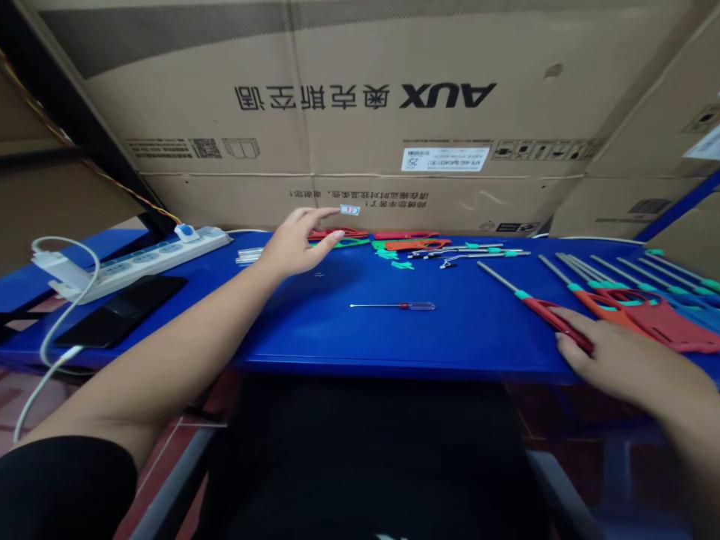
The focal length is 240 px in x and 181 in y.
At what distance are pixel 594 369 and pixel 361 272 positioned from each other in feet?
1.074

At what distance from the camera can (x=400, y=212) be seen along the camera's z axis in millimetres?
539

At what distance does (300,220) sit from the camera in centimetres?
32.6

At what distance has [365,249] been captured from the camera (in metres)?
0.504

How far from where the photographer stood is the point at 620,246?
550 mm

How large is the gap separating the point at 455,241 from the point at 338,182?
30.0 cm

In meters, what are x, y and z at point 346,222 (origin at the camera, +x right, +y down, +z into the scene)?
(-0.034, -0.149, 0.575)

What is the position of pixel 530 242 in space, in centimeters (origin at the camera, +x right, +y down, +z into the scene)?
(38.3, -8.1, 55.6)

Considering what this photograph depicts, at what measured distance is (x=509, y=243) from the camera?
546mm

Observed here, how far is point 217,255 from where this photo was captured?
1.720ft

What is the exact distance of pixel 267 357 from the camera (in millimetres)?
325

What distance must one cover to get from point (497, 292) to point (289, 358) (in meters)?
0.346

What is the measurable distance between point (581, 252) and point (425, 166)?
40.4cm

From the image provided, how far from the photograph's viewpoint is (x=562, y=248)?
0.533 metres

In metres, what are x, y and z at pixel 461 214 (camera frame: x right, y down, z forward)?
(0.221, -0.160, 0.535)

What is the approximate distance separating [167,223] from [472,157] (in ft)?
2.234

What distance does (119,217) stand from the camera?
0.457 meters

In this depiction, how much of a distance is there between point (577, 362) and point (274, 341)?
36.9cm
